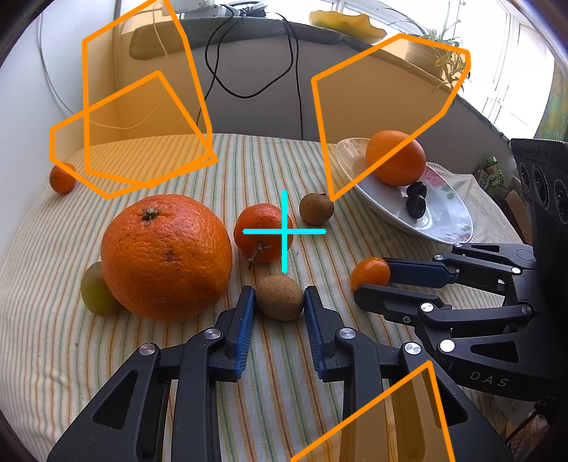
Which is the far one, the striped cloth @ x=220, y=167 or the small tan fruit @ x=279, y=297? striped cloth
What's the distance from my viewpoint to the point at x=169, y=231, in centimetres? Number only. 8.4
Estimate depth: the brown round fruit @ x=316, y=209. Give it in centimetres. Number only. 16.0
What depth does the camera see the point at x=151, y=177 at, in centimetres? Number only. 18.4
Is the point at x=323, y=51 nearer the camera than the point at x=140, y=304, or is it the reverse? point at x=140, y=304
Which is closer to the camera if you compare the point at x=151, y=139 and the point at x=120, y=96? point at x=151, y=139
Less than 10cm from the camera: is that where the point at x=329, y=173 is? No
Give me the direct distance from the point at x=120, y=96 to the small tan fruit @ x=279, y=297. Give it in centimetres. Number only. 50.5
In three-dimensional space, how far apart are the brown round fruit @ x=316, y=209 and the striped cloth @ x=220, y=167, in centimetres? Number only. 10.8
